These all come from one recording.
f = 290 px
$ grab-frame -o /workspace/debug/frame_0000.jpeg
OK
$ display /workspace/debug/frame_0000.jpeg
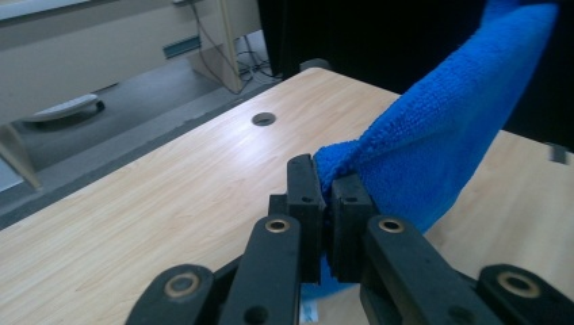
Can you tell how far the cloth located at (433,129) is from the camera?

12 centimeters

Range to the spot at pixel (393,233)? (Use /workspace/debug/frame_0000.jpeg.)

7 centimeters

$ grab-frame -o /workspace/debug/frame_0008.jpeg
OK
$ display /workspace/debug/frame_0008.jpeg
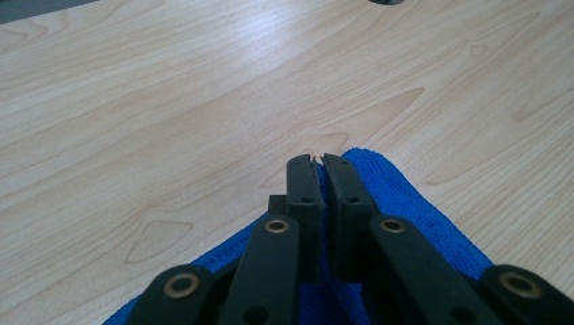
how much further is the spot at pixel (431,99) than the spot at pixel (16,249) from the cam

7 centimeters

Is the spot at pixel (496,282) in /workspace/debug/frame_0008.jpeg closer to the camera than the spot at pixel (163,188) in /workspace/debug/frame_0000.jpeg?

Yes

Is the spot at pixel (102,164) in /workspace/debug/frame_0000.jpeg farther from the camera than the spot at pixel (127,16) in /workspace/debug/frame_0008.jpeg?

Yes

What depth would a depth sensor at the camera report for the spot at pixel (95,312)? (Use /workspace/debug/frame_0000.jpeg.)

33 centimeters

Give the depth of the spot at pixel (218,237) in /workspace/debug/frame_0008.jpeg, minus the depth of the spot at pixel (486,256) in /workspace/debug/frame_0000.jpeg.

-21 centimeters

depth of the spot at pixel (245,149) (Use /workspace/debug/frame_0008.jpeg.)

16 centimeters

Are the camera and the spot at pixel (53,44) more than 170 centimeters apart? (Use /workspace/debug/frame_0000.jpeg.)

No

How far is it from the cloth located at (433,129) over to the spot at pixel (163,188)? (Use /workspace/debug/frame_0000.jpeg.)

44 centimeters

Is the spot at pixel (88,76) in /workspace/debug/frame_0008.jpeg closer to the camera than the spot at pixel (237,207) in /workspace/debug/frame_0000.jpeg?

Yes

